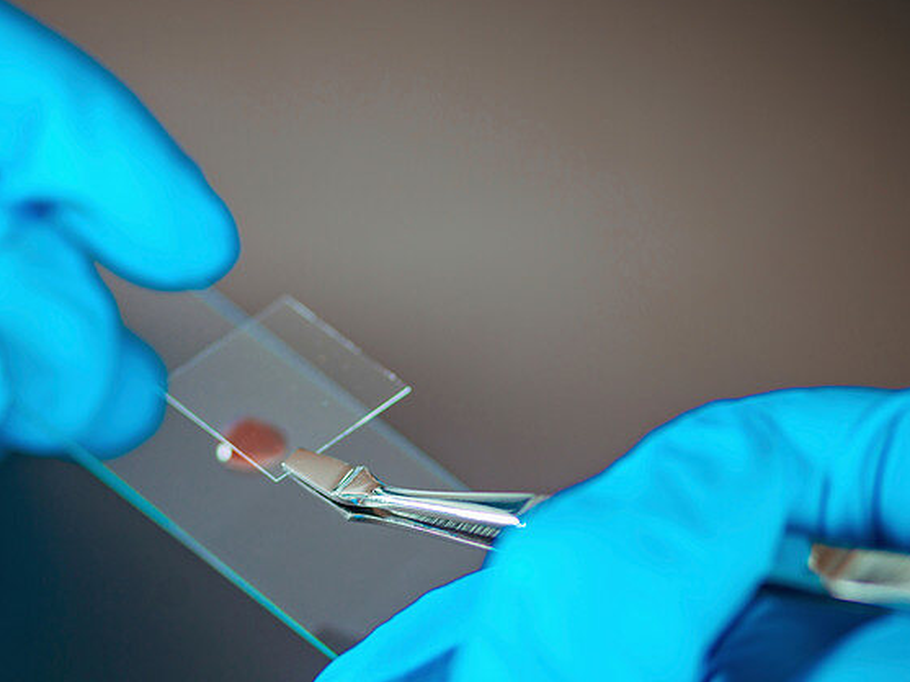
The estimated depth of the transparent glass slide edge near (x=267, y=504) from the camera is 237 millimeters.
